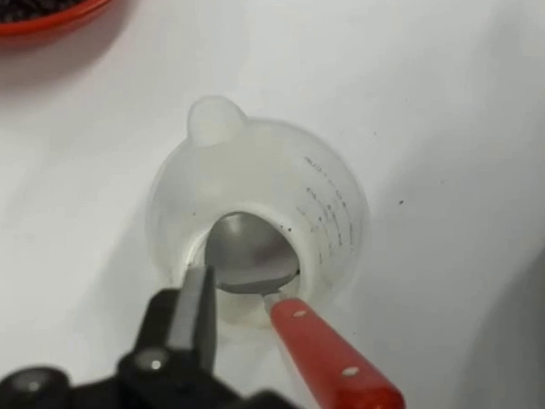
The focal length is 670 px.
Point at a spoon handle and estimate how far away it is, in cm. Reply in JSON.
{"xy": [325, 362], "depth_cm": 17.7}
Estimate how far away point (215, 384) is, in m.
0.11
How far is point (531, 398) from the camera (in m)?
0.32
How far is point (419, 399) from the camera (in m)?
0.32
